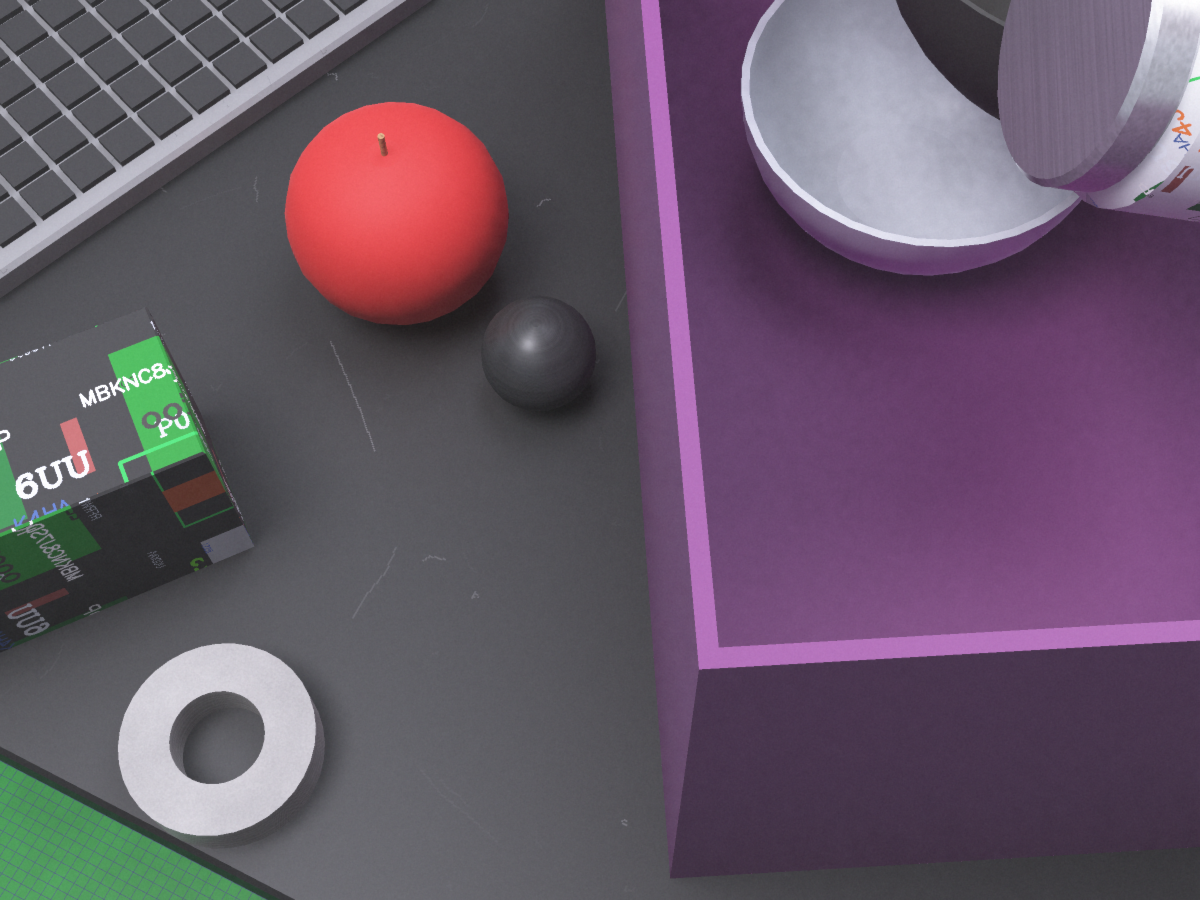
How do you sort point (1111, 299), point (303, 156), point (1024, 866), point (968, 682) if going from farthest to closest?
point (1111, 299) > point (303, 156) > point (1024, 866) > point (968, 682)

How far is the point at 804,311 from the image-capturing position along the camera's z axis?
25.02 inches

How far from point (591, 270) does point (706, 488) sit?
10.6cm

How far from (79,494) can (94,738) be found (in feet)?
0.32

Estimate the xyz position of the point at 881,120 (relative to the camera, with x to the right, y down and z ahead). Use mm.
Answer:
(115, -135, 669)

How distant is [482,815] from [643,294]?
0.19 metres

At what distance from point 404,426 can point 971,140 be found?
0.844 ft

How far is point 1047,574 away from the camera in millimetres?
587

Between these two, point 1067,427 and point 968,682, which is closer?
point 968,682

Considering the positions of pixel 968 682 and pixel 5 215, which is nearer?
pixel 968 682

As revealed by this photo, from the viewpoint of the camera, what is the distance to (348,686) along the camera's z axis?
22.61 inches

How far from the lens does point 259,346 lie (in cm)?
63.5

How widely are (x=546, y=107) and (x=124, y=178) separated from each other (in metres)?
0.17

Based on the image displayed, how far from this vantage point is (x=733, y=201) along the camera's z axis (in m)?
0.66

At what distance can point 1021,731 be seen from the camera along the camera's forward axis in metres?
0.41

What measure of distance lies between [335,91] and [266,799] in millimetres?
306

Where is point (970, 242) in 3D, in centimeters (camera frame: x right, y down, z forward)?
(13.1, -7.3, 57.6)

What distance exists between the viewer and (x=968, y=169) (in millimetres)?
659

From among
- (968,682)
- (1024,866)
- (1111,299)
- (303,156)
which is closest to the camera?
(968,682)

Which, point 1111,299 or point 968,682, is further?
point 1111,299

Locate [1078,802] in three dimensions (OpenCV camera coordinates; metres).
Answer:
(0.140, 0.103, 0.478)

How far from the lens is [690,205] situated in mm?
658

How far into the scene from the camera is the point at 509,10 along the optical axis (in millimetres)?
706
